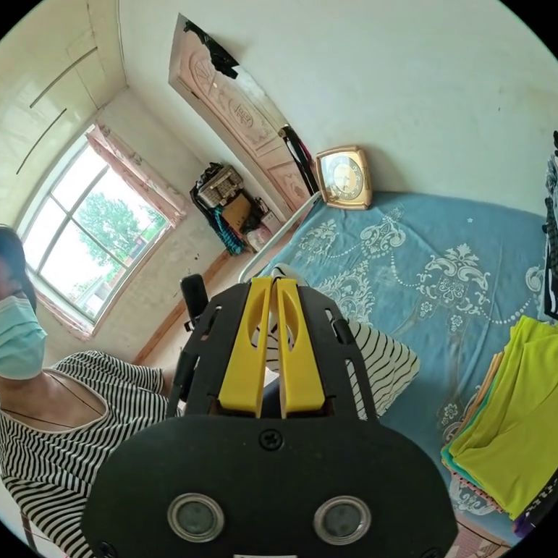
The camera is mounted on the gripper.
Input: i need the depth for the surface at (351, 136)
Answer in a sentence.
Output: The surface at (351, 136) sits about 0.97 m away.
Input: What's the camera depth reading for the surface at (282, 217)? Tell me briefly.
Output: 2.61 m.
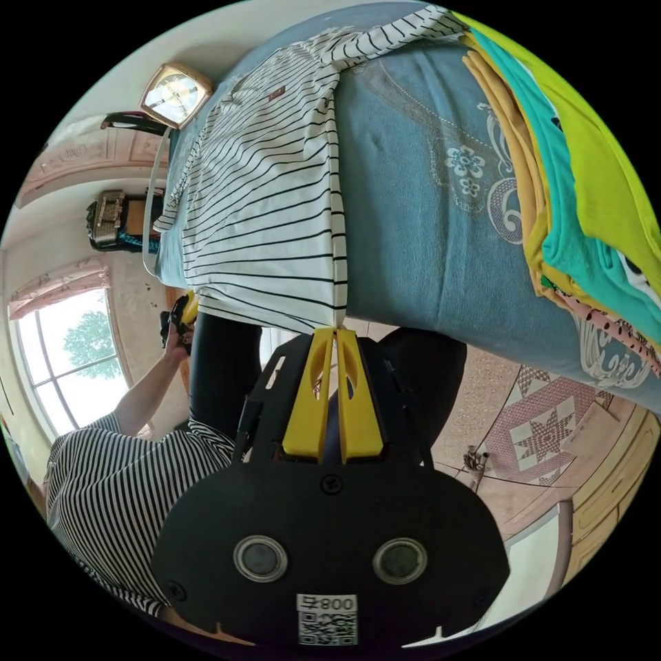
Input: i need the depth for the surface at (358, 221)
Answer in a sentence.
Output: The surface at (358, 221) sits about 0.19 m away.
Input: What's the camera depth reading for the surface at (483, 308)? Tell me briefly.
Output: 0.15 m.
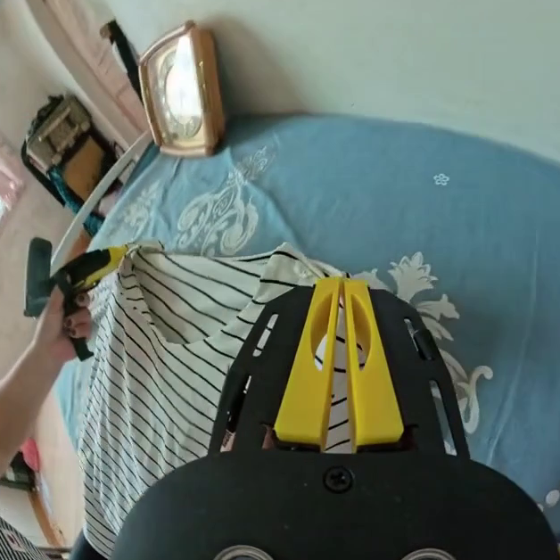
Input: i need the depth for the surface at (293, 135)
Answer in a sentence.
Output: The surface at (293, 135) sits about 0.54 m away.
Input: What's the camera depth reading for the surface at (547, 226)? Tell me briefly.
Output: 0.21 m.
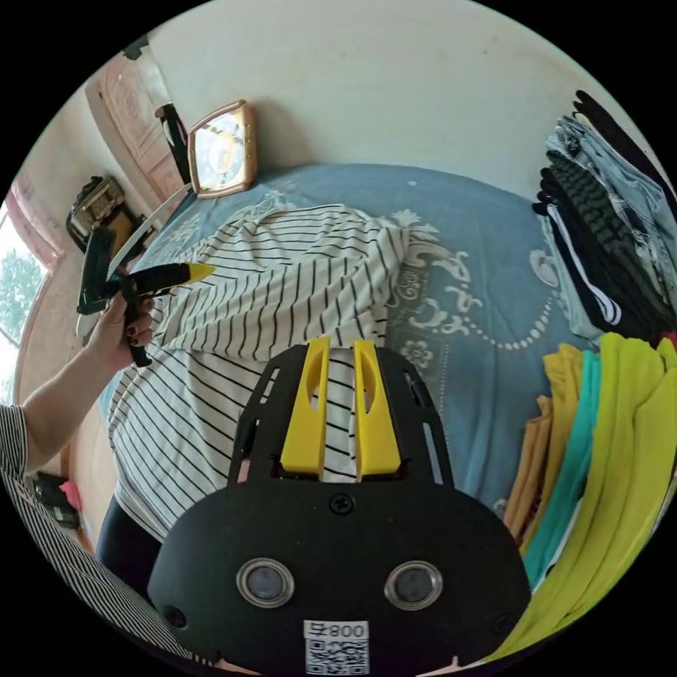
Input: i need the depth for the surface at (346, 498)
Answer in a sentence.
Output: The surface at (346, 498) sits about 0.05 m away.
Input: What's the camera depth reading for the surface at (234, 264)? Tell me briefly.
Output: 0.41 m.
